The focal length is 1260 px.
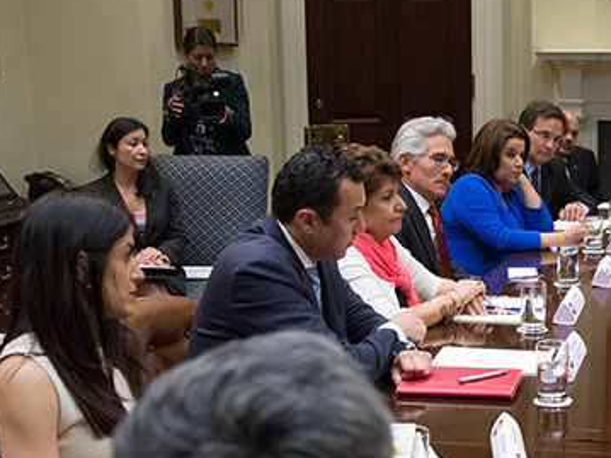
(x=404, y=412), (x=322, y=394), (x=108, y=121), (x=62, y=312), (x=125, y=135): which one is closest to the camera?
(x=322, y=394)

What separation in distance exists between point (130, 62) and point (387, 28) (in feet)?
5.93

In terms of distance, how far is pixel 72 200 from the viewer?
234cm

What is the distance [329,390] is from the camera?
93 cm

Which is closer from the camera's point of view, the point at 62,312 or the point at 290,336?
the point at 290,336

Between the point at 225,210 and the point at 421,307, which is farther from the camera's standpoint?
the point at 225,210

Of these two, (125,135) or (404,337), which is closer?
(404,337)

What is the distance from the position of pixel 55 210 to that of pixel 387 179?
165 centimetres

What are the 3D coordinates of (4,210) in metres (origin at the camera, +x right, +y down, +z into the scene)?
(-1.56, -0.09, 7.01)

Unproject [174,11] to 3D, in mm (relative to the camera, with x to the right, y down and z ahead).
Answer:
(-739, -1262, 7684)

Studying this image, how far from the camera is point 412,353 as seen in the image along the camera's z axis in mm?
3058

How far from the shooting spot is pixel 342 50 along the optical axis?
842cm

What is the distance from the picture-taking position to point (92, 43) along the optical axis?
301 inches

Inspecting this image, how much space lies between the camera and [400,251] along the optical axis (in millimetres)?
4290

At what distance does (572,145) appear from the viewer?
756cm

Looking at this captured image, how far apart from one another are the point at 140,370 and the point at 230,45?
5.61m

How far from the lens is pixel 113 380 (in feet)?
7.65

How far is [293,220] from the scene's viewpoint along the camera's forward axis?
3.16 m

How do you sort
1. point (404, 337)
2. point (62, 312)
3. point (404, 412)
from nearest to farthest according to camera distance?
point (62, 312)
point (404, 412)
point (404, 337)

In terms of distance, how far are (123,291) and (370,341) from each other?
94 cm

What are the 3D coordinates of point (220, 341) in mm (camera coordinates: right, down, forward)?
(-200, 272, 3081)

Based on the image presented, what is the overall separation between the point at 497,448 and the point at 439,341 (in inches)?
47.3

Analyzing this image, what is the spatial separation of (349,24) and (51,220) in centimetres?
632
